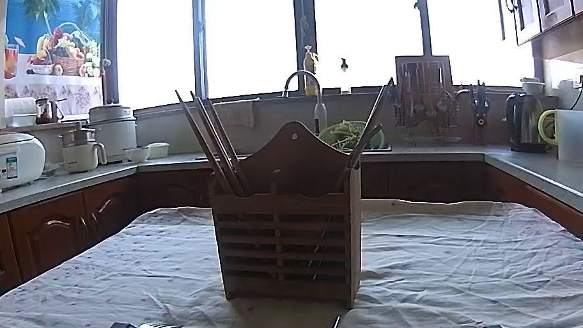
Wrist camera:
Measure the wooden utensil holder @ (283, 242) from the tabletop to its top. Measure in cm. 15.8 cm
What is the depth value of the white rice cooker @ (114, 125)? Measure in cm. 182.1 cm
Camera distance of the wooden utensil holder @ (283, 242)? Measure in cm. 39.2 cm
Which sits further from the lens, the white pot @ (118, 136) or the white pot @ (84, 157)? the white pot @ (118, 136)
